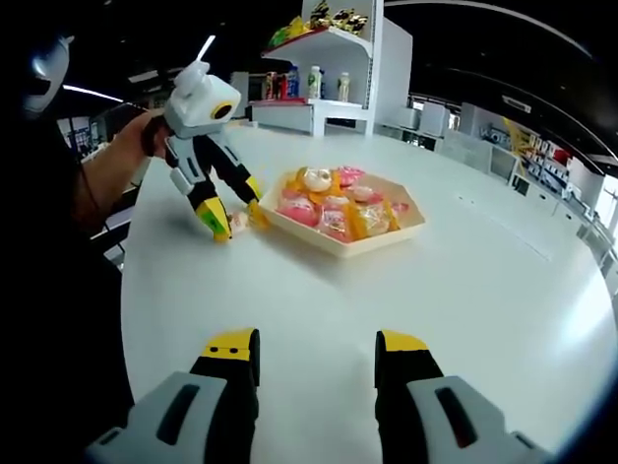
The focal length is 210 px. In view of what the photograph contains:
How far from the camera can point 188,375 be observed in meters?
0.053

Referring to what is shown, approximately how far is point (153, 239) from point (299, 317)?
0.219m

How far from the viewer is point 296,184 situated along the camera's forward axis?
27.1 cm

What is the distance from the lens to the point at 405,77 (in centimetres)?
229.5

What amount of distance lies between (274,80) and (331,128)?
0.499 metres

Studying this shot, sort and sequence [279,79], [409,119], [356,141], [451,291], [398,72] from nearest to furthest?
1. [451,291]
2. [356,141]
3. [279,79]
4. [409,119]
5. [398,72]

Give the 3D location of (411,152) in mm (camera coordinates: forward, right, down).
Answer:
(744, 426, -334)

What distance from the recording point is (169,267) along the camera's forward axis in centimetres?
18.5

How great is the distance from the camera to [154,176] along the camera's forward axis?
0.429m

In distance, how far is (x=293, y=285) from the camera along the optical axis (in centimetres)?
18.0

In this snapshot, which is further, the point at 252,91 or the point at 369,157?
the point at 252,91

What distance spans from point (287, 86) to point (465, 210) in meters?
1.080

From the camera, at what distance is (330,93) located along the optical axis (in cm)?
95.8

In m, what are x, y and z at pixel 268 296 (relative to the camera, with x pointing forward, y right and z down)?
(0.168, -0.035, 0.054)

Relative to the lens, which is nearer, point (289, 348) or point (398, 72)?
point (289, 348)

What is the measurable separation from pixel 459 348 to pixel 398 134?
3099 mm

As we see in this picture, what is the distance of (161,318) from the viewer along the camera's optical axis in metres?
0.134

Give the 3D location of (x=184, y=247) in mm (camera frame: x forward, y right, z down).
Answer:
(213, -147, 18)

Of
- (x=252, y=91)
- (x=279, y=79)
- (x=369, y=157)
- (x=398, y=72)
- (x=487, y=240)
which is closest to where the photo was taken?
(x=487, y=240)

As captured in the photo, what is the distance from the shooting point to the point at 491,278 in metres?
0.178

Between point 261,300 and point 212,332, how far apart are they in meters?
0.050

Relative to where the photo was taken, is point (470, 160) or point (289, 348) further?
point (470, 160)

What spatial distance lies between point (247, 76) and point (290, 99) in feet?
18.221
